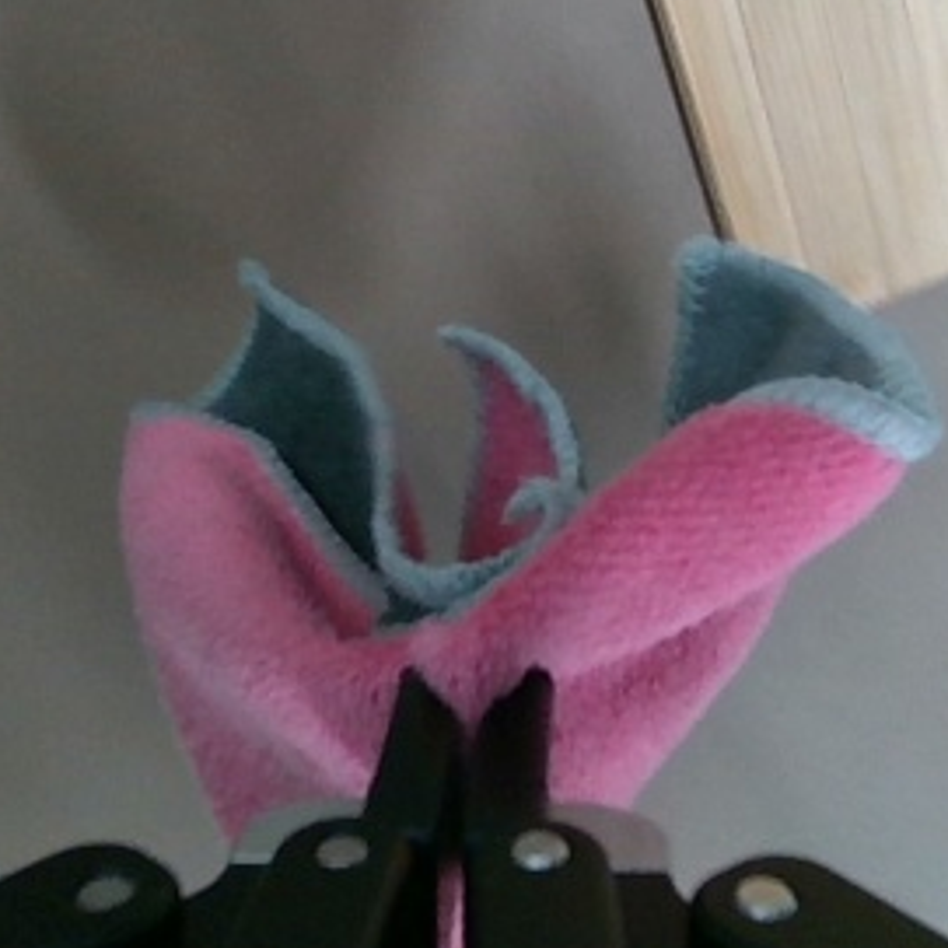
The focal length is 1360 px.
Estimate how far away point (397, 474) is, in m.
0.20
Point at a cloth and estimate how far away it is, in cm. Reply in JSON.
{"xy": [477, 571], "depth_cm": 16.0}
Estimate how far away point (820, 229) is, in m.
0.41
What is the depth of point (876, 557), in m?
0.46
